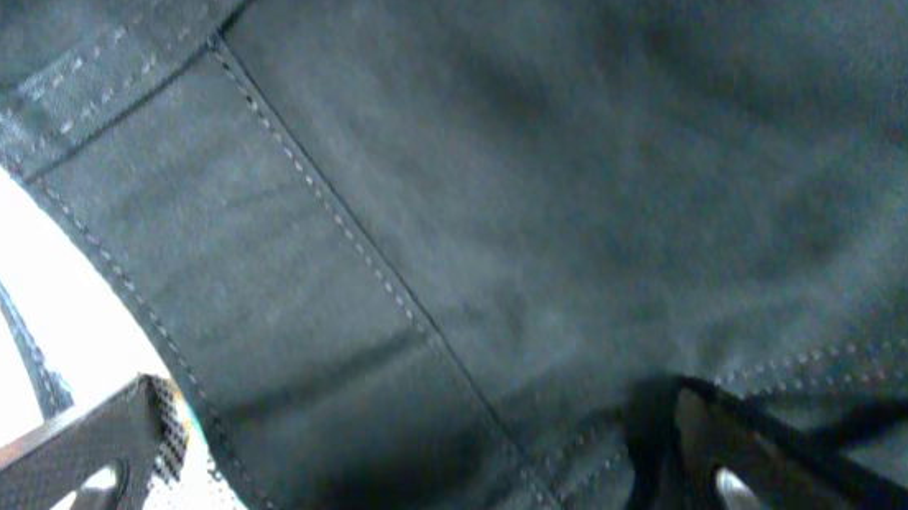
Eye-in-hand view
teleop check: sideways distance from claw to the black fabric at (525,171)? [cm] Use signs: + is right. +2
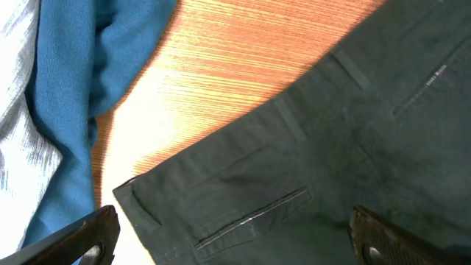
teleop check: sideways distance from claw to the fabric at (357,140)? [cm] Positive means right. +13
